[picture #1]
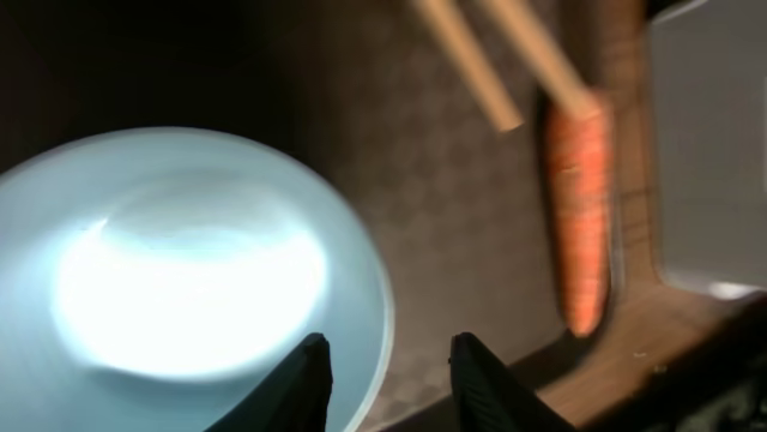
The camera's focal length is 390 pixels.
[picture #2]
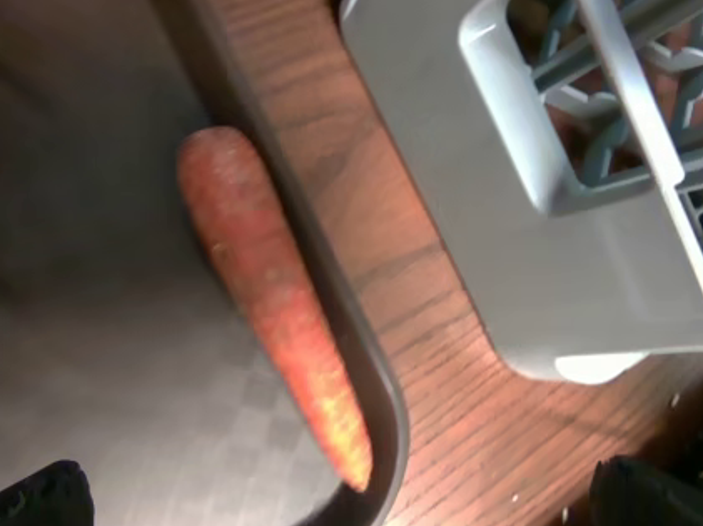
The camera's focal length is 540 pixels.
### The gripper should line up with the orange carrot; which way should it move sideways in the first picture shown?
right

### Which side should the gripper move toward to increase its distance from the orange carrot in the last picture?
right

